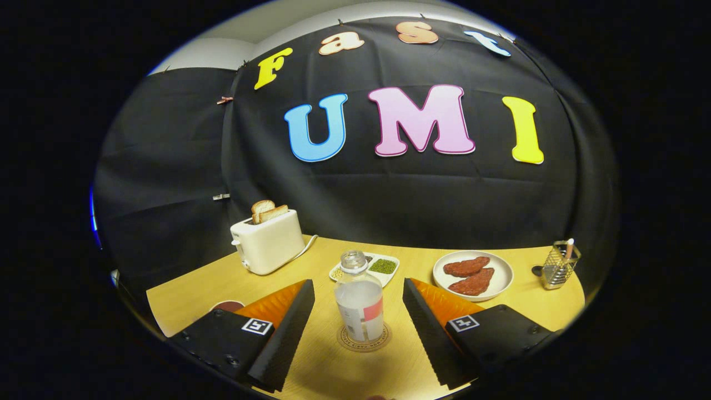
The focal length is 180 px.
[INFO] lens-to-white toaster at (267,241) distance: 450mm
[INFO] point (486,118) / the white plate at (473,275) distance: 557mm
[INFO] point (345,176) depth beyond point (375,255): 168mm
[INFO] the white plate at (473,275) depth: 340mm
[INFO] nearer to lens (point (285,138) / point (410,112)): Point (410,112)
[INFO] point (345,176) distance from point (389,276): 442mm
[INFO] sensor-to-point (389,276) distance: 399mm
